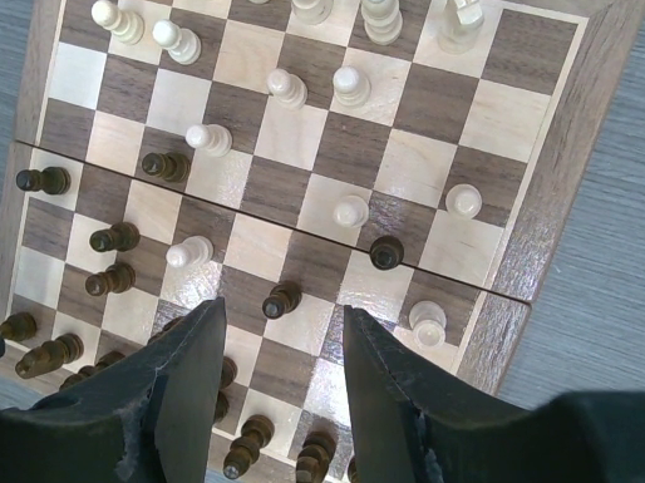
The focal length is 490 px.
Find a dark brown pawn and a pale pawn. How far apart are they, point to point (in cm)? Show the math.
Dark brown pawn: pixel (259, 429), depth ≈ 25.0 cm
Pale pawn: pixel (126, 24), depth ≈ 23.7 cm
Gap across the image ≈ 21.1 cm
Depth gap = 25.0 - 23.7 = 1.3 cm
Total distance = √(gap across the image² + depth gap²) = √(21.1² + 1.3²) = 21.1 cm
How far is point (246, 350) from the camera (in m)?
0.257
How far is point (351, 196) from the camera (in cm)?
23.1
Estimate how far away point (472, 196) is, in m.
0.196
